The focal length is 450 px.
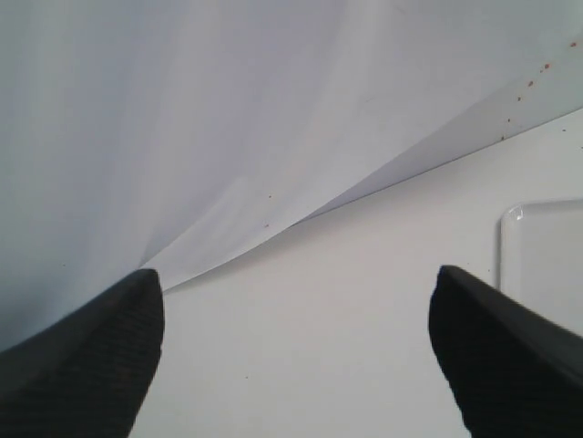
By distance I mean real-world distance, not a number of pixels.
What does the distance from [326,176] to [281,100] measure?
0.129m

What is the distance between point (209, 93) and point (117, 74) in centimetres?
11.3

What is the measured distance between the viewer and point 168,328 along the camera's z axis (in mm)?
694

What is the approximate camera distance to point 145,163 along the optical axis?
2.107ft

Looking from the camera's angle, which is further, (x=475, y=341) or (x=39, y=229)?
(x=39, y=229)

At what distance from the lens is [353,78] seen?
1.823 ft

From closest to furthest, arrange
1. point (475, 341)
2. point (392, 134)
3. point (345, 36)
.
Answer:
point (475, 341) < point (345, 36) < point (392, 134)

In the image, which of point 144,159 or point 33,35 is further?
point 144,159

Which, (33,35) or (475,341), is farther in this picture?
(33,35)

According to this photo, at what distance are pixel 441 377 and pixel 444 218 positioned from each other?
0.227 m

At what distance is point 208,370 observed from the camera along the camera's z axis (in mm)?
595

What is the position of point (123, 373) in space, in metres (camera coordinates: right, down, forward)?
(-0.035, 0.036, 0.094)

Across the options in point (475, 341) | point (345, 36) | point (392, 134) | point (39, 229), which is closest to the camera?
point (475, 341)

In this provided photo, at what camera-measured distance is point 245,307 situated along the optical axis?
0.653m

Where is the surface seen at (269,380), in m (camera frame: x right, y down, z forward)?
(-0.025, 0.218, 0.540)

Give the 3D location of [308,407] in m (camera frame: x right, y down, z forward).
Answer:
(0.020, 0.227, 0.492)

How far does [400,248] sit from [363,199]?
13.4 centimetres

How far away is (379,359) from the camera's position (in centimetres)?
49.6

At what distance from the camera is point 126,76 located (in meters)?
0.558

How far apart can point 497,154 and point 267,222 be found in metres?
0.353

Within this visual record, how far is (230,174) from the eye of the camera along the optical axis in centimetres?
65.1

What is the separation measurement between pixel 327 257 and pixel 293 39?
0.304 meters

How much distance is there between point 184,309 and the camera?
712mm
